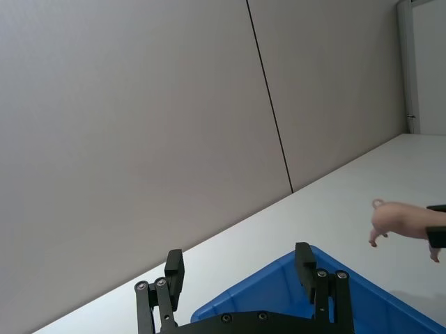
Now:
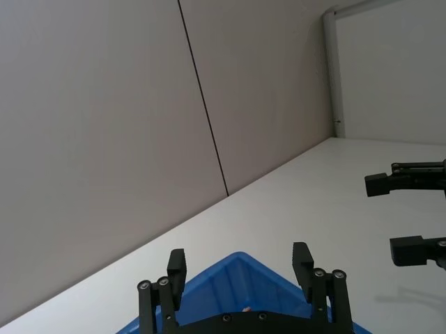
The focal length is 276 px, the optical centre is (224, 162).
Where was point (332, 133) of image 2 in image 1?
[404, 128]
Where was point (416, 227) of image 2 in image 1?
out of view
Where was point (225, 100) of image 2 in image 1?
[291, 100]
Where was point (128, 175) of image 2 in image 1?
[202, 171]
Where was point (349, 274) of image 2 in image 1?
[423, 276]
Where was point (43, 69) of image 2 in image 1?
[136, 81]
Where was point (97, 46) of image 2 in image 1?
[178, 57]
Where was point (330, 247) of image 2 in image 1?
[402, 247]
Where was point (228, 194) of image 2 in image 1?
[292, 191]
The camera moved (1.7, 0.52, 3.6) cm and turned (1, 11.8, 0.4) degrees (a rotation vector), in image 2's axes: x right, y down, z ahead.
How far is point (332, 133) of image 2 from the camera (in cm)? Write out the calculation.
Match in image 1: (404, 128)
Lens distortion: small
With the camera's turn undone = (404, 128) rotated by (-1, -11.8, -0.4) degrees = (331, 135)
Parallax in y = 135 - 133 = 2 px, too small to triangulate
Depth ~ 84.9 cm
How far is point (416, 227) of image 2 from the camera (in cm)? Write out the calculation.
Match in image 1: out of view, so can't triangulate
Depth ~ 40.0 cm
